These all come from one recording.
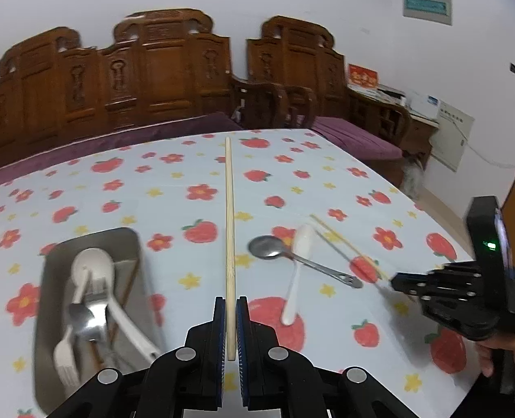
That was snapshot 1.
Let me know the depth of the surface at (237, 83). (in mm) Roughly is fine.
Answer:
1135 millimeters.
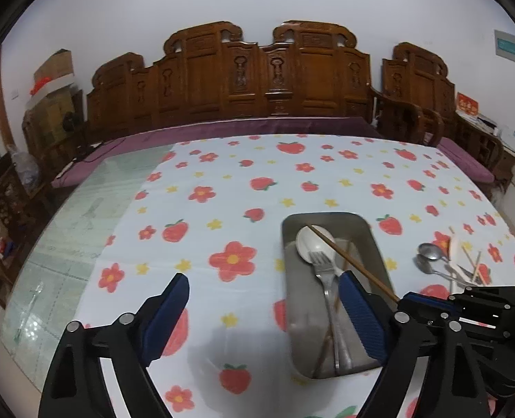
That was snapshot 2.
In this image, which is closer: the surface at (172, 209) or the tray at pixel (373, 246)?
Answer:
The tray at pixel (373, 246).
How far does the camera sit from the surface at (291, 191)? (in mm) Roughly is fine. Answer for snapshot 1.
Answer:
467 millimeters.
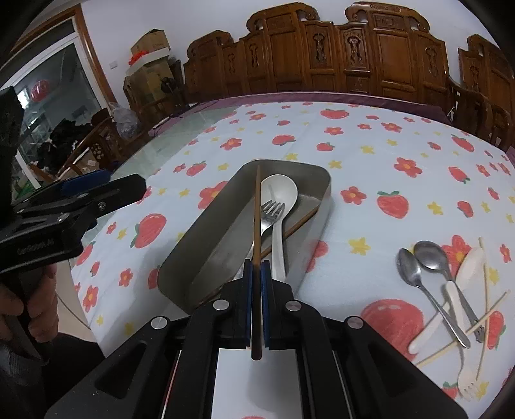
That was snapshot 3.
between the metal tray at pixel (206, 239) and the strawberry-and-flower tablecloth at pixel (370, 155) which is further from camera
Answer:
The strawberry-and-flower tablecloth.
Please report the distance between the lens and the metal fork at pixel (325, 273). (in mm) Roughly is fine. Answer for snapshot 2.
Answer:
253 millimeters.
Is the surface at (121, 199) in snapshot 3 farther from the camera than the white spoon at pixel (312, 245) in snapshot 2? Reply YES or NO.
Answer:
NO.
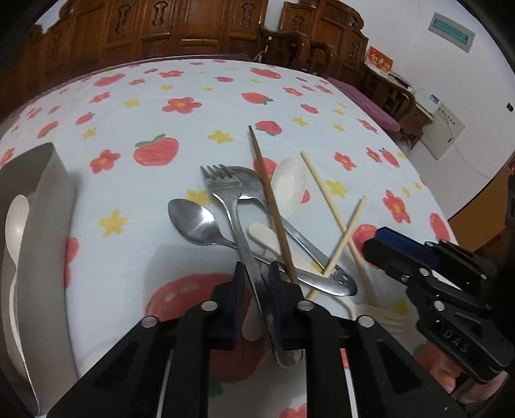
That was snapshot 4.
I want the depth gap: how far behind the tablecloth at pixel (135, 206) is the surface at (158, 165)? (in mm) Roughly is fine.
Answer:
27 millimeters.
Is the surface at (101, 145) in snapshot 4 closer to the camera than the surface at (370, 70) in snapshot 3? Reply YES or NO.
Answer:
YES.
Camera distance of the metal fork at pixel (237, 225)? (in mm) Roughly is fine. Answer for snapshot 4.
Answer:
146 millimeters.
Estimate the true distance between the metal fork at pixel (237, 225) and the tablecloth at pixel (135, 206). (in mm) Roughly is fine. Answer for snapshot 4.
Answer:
86 millimeters.
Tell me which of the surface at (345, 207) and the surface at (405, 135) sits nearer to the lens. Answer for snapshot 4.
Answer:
The surface at (345, 207).
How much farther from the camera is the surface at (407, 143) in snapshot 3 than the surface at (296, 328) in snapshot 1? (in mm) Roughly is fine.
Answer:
62 millimeters.
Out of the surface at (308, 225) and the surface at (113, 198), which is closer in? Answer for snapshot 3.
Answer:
The surface at (113, 198).
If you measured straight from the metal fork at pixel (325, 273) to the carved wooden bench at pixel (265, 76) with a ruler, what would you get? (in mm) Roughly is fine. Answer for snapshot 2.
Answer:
1212 millimeters.
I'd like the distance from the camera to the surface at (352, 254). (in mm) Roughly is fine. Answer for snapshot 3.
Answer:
197 millimeters.
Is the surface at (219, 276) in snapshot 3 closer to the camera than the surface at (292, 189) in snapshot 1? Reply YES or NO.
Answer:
YES.
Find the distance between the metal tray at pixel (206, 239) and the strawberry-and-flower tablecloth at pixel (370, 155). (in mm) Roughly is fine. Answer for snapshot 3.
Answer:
308 millimeters.
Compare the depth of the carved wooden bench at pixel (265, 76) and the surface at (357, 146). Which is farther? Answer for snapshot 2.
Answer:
The carved wooden bench at pixel (265, 76).
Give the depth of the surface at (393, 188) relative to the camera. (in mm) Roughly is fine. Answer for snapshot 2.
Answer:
409 millimeters.
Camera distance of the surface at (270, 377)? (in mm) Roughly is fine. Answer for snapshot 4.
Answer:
98 millimeters.
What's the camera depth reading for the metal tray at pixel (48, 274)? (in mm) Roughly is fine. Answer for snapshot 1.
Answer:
201 millimeters.
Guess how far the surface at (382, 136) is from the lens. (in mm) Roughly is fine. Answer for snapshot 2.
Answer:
939 millimeters.
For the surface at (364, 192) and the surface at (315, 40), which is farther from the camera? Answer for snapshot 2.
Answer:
The surface at (315, 40).
